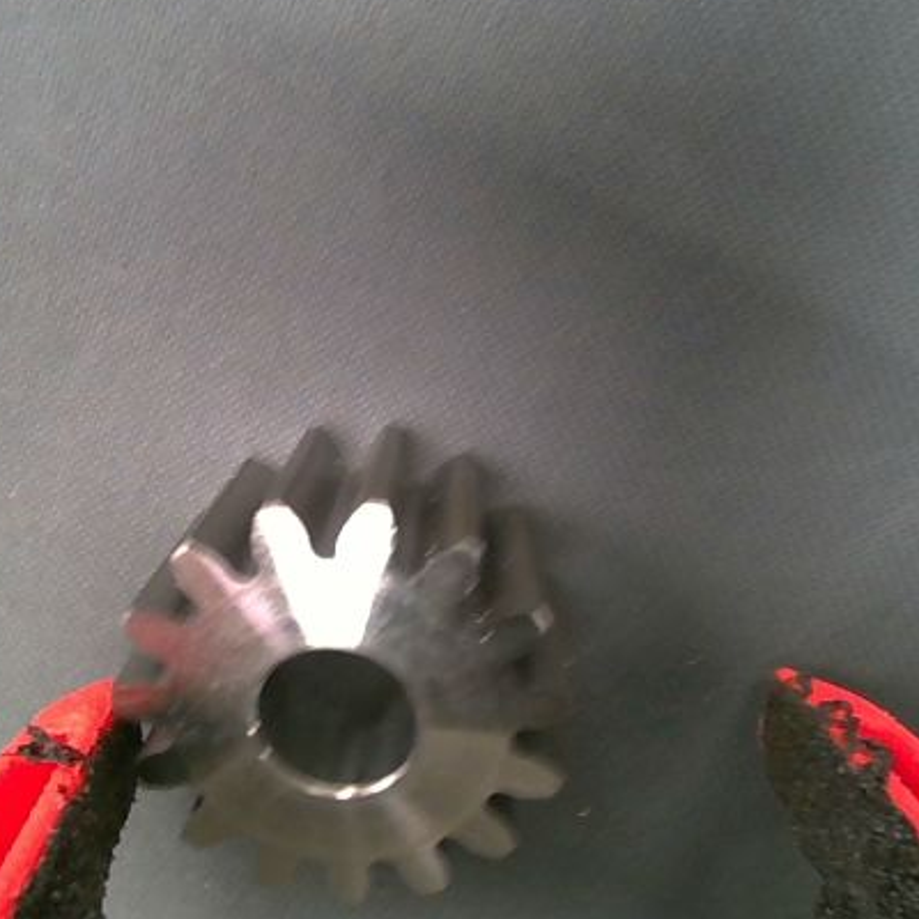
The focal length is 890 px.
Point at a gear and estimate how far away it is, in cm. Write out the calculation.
Location: (348, 692)
Edges: (246, 466), (440, 842)
Span in pixels = √((440 − 246)² + (842 − 466)²) = 423 px
Physical span ≈ 4.2 cm
Depth = focal length × physical span / span in pixels = 890 × 4.2 / 423 = 8.8 cm
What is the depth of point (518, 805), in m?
0.107
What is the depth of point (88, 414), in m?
0.097
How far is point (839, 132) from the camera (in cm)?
8.2
